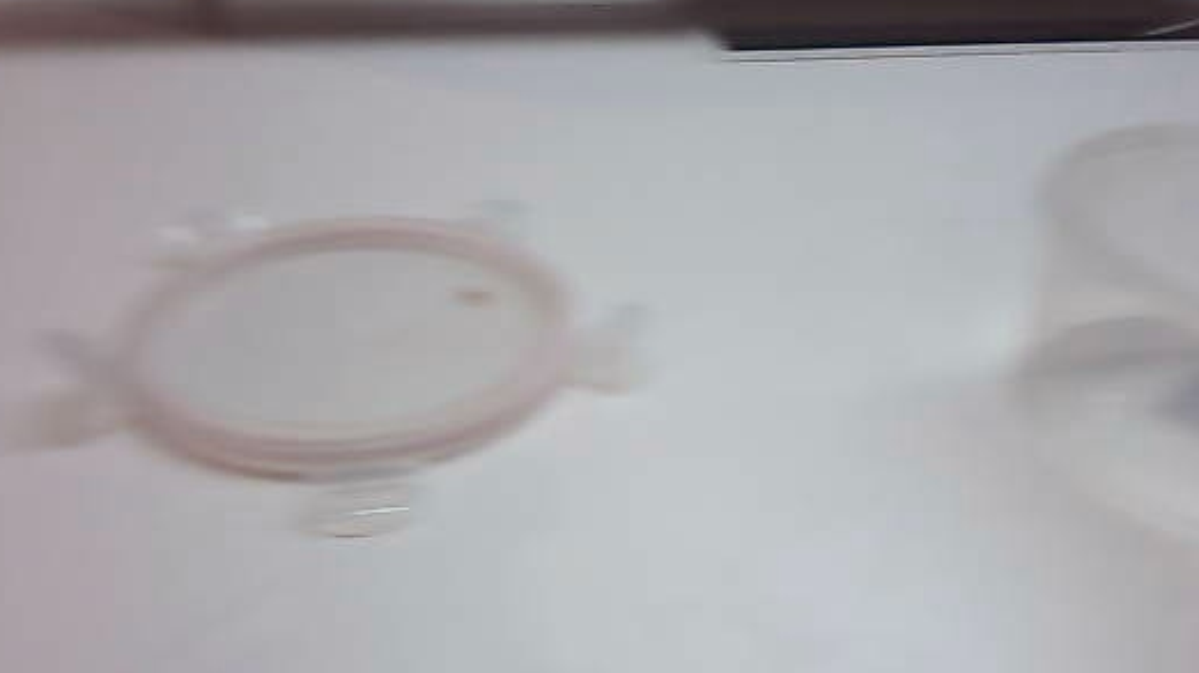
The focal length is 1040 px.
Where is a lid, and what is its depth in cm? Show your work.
Pixel: (331, 343)
Edge pixels: (117, 370), (569, 317)
Apparent size = √((569 - 117)² + (370 - 317)²) = 455 px
True size ≈ 15.5 cm
Distance = focal length · true size / apparent size = 1040 · 15.5 / 455 = 35.4 cm
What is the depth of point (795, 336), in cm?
39.3
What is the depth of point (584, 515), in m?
0.310
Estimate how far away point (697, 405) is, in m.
0.355
